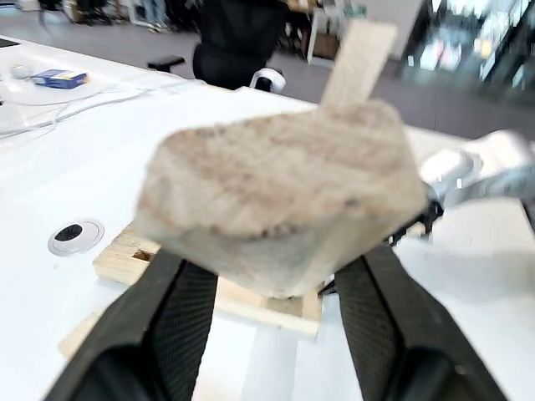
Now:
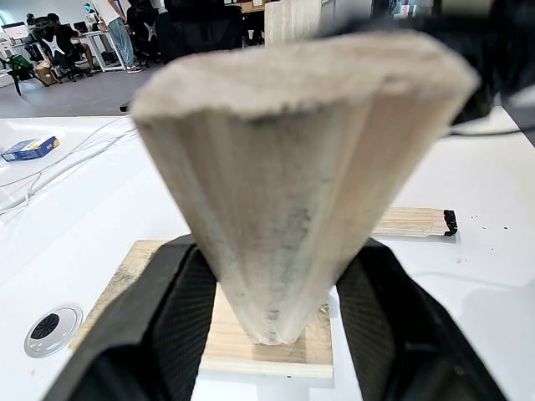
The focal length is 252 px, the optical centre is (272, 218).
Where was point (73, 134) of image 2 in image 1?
[103, 75]
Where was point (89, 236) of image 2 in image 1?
[112, 170]
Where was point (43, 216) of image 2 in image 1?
[70, 143]
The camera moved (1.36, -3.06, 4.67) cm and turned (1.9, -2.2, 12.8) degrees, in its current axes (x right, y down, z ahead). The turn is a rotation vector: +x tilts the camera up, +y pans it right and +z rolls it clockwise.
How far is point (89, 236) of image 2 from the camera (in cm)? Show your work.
Same point in image 1: (112, 170)
Lens distortion: small
With the camera's turn undone = (112, 170) rotated by (-1.9, 2.2, -12.8) degrees = (120, 214)
Parallax in x = 120 − 89 = 31 px
Pixels from centre = 120 − 272 = -152 px
Depth = (focal length × move right − pixels from centre × move ahead) ÷ parallax = (252 × 1.36 − (-152) × 4.67) ÷ 31 = (342.72 − (-709.84)) ÷ 31 = 1052.56 ÷ 31 = 34.0 cm
